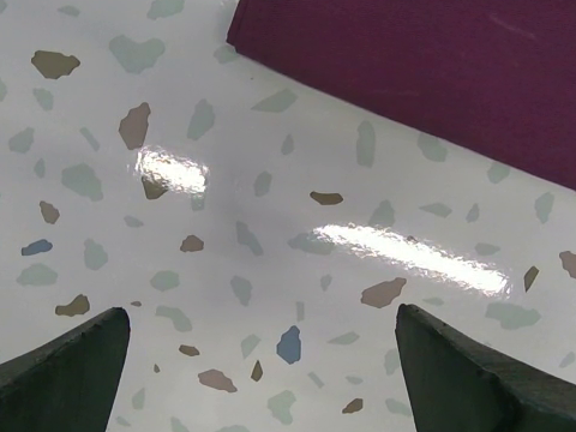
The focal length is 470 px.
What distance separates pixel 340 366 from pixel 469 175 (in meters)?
0.110

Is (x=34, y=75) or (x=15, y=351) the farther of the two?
(x=15, y=351)

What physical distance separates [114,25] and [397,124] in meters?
0.120

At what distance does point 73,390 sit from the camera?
0.347ft

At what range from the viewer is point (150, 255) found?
0.216m

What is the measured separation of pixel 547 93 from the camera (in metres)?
0.186

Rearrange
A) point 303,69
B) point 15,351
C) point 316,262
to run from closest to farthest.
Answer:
point 303,69 < point 316,262 < point 15,351

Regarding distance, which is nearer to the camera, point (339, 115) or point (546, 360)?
point (339, 115)

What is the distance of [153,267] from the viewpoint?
21.8 centimetres

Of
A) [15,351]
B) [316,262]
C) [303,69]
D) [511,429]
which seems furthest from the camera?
[15,351]

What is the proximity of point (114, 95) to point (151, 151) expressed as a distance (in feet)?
0.088

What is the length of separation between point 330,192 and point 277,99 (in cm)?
4.5

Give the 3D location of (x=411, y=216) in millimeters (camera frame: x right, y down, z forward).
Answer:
(54, 0, 205)

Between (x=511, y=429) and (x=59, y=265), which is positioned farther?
(x=59, y=265)

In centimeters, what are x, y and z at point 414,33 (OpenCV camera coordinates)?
(4.9, -7.0, 18.2)

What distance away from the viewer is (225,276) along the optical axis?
21.8cm

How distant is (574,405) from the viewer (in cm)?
7.0

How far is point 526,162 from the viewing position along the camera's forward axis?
0.195m

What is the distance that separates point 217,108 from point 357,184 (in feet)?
0.218

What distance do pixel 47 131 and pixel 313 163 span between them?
115mm

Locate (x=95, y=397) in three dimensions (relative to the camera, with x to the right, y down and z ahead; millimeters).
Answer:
(-50, 47, 118)

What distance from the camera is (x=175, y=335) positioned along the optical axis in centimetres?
22.9

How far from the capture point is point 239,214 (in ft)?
0.683
